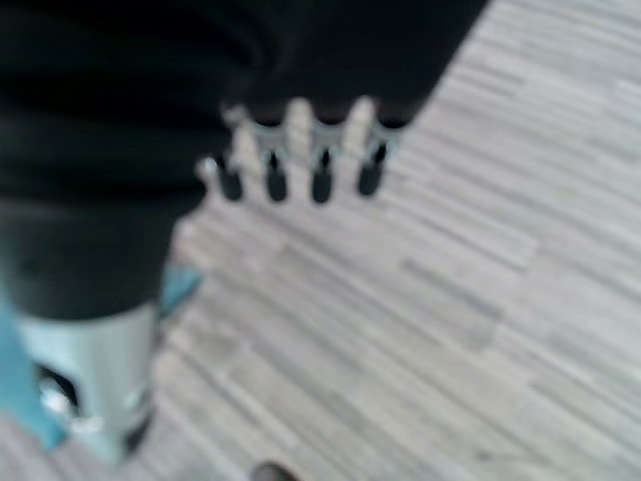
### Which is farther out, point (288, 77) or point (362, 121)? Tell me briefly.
That's point (362, 121).

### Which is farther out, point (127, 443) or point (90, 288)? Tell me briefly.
That's point (127, 443).

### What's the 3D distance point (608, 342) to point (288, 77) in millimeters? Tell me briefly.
The distance is about 726 mm.

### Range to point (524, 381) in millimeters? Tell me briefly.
528 mm, roughly.

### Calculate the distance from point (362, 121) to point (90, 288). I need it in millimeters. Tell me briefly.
About 881 mm.

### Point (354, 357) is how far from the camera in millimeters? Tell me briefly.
That's 576 mm.

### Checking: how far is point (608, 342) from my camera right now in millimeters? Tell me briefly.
I'd say 540 mm.

